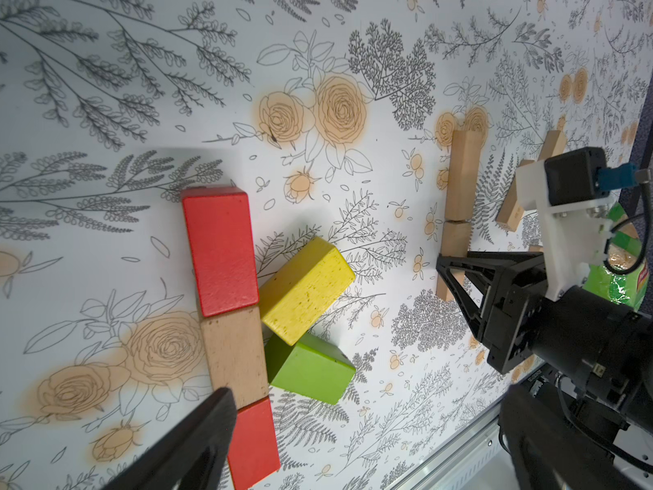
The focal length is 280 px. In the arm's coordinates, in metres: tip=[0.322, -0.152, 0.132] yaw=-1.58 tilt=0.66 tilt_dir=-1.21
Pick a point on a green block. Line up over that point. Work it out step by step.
Green block: pixel (309, 368)
Where the gripper would land: (280, 305)
Gap right in the image ≈ 0.017 m
Gap up in the image ≈ -0.048 m
Image right, in the arm's axes = (cos(yaw), sin(yaw)) = (cos(-1.58), sin(-1.58)) = (-0.009, -1.000)
Image up, in the arm's axes = (-sin(yaw), cos(yaw)) = (1.000, -0.009)
Move = gap right * image right + gap up * image up = 0.017 * (-0.009, -1.000) + (-0.048) * (1.000, -0.009) = (-0.048, -0.017) m
Target = tip + move = (0.322, -0.152) + (-0.048, -0.017) = (0.274, -0.169) m
Length of the move = sqrt((-0.048)^2 + (-0.017)^2) = 0.051 m
Lined up to begin with (within 0.02 m)? 0.051 >= 0.02, so no
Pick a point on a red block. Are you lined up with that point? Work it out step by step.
Red block: pixel (214, 206)
Where the gripper would land: (280, 305)
Gap right in the image ≈ -0.028 m
Gap up in the image ≈ 0.056 m
Image right, in the arm's axes = (cos(yaw), sin(yaw)) = (cos(-1.58), sin(-1.58)) = (-0.009, -1.000)
Image up, in the arm's axes = (-sin(yaw), cos(yaw)) = (1.000, -0.009)
Move = gap right * image right + gap up * image up = -0.028 * (-0.009, -1.000) + 0.056 * (1.000, -0.009) = (0.056, 0.027) m
Target = tip + move = (0.322, -0.152) + (0.056, 0.027) = (0.378, -0.125) m
Length of the move = sqrt(0.056^2 + 0.027^2) = 0.062 m
Lined up (within 0.02 m)? 0.062 >= 0.02, so no
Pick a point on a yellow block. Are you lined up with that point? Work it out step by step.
Yellow block: pixel (307, 284)
Where the gripper would land: (280, 305)
Gap right in the image ≈ 0.017 m
Gap up in the image ≈ 0.008 m
Image right, in the arm's axes = (cos(yaw), sin(yaw)) = (cos(-1.58), sin(-1.58)) = (-0.009, -1.000)
Image up, in the arm's axes = (-sin(yaw), cos(yaw)) = (1.000, -0.009)
Move = gap right * image right + gap up * image up = 0.017 * (-0.009, -1.000) + 0.008 * (1.000, -0.009) = (0.008, -0.017) m
Target = tip + move = (0.322, -0.152) + (0.008, -0.017) = (0.330, -0.169) m
Length of the move = sqrt(0.008^2 + (-0.017)^2) = 0.019 m
Lined up (within 0.02 m)? 0.019 < 0.02, so yes
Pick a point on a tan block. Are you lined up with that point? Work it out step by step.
Tan block: pixel (234, 329)
Where the gripper would land: (280, 305)
Gap right in the image ≈ -0.026 m
Gap up in the image ≈ -0.006 m
Image right, in the arm's axes = (cos(yaw), sin(yaw)) = (cos(-1.58), sin(-1.58)) = (-0.009, -1.000)
Image up, in the arm's axes = (-sin(yaw), cos(yaw)) = (1.000, -0.009)
Move = gap right * image right + gap up * image up = -0.026 * (-0.009, -1.000) + (-0.006) * (1.000, -0.009) = (-0.006, 0.026) m
Target = tip + move = (0.322, -0.152) + (-0.006, 0.026) = (0.316, -0.126) m
Length of the move = sqrt((-0.006)^2 + 0.026^2) = 0.027 m
Lined up (within 0.02 m)? 0.027 >= 0.02, so no
